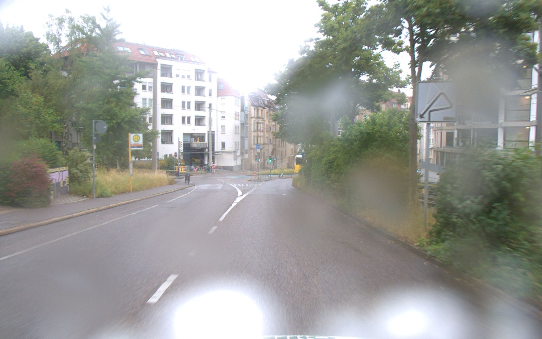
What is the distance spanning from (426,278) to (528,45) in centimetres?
767

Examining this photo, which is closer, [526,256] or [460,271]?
[526,256]

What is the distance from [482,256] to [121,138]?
3370 centimetres

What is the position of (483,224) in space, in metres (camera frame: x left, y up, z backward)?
(-3.11, -0.82, -6.81)

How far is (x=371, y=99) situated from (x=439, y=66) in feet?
29.4

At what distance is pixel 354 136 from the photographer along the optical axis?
15.4 m

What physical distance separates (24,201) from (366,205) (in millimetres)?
11485

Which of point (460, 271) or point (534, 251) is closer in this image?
point (534, 251)

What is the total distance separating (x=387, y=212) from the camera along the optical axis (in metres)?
11.8

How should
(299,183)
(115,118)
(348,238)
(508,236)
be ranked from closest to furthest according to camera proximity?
(508,236), (348,238), (115,118), (299,183)

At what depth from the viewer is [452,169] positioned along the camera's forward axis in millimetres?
8771

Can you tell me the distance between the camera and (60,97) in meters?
42.6

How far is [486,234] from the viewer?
7239 mm

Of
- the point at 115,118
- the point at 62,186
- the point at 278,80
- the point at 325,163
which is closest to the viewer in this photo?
the point at 62,186

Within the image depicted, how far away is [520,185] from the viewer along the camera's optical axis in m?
6.50

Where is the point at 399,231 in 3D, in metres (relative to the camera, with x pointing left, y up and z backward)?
(-2.89, -1.43, -10.61)

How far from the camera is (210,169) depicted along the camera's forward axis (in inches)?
2926

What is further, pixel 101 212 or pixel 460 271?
pixel 101 212

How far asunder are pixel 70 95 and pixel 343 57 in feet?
125

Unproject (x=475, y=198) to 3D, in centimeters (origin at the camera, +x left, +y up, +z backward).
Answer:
(-300, -45, -683)

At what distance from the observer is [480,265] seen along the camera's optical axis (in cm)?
672

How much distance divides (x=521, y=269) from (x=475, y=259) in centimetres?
96

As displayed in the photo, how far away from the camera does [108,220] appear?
48.0 ft
